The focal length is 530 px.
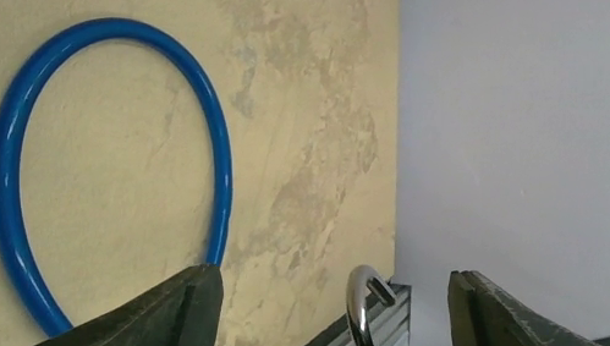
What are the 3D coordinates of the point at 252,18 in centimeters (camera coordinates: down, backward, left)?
(-12.4, -43.5, 4.1)

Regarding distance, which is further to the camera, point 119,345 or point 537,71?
point 537,71

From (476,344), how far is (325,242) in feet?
1.51

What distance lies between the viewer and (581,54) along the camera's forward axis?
64.5 centimetres

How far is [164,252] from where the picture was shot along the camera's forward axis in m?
0.36

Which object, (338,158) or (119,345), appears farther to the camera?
(338,158)

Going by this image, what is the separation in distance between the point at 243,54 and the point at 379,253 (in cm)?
37.7

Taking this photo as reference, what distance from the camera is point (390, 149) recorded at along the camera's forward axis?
72.2 centimetres

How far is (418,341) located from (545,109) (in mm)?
399

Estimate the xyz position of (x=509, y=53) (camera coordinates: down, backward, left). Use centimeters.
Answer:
(-16.3, -69.3, -27.8)

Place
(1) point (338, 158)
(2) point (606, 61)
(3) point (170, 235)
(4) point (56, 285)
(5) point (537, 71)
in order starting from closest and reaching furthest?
(4) point (56, 285) < (3) point (170, 235) < (1) point (338, 158) < (2) point (606, 61) < (5) point (537, 71)

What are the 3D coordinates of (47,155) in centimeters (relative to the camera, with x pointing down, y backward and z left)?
(-0.9, -28.8, 13.3)

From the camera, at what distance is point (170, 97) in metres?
0.36

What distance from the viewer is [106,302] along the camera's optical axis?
32.5 cm

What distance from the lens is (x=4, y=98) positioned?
0.27 metres

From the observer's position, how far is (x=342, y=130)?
590 mm

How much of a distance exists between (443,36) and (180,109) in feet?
1.60

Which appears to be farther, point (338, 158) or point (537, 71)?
point (537, 71)

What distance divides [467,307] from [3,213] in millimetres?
228

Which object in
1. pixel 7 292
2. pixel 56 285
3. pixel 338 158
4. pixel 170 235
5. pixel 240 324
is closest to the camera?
pixel 7 292

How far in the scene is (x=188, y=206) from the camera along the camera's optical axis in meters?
0.38

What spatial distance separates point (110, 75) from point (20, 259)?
11.4cm

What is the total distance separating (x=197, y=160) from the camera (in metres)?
0.39
